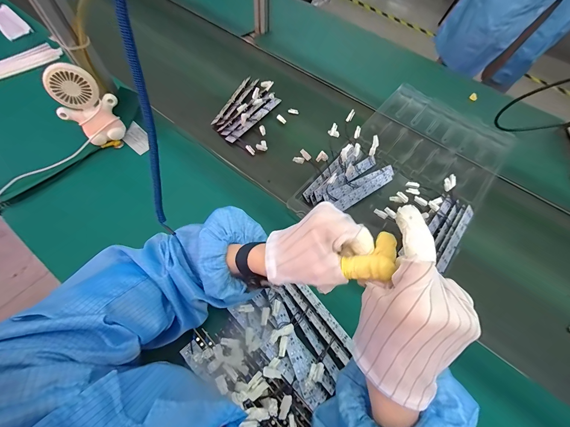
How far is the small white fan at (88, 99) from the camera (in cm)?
51.3
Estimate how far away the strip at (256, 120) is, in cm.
62.9
